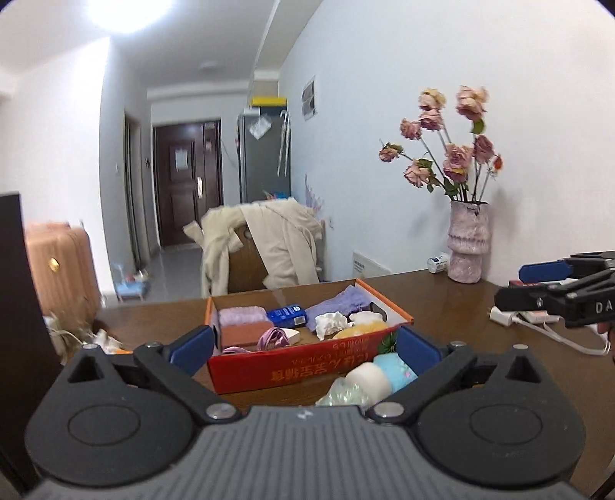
How much further from the camera does the crumpled white tissue seen at (x=331, y=323) appear to be than the red cardboard box seen at (x=308, y=369) in m? Use a full sentence. The depth offset of the crumpled white tissue seen at (x=331, y=323) relative to the red cardboard box seen at (x=308, y=369) is 0.110 metres.
How much further from the camera does the coat-draped chair seen at (x=265, y=250) appear to be than the white roll seen at (x=371, y=379) in m? Use a full sentence. The depth offset of the coat-draped chair seen at (x=265, y=250) relative to the white roll seen at (x=371, y=379) is 0.902 metres.
How much further from the camera does the point at (x=236, y=14) appear to be than the point at (x=211, y=364) in m? Use a full sentence. The depth offset of the point at (x=236, y=14) relative to the point at (x=211, y=364) is 1.552 metres.
How much further from the camera does the point at (x=113, y=285) appear to be than the point at (x=490, y=457) in m? Use a full sentence. The depth offset of the point at (x=113, y=285) relative to the point at (x=490, y=457) is 2.339 metres.
How much further from the camera does the point at (x=298, y=180) appear to be than the light blue plush seen at (x=394, y=369) in m? Use a full sentence. The depth offset of the point at (x=298, y=180) relative to the light blue plush seen at (x=394, y=369) is 2.433 metres.
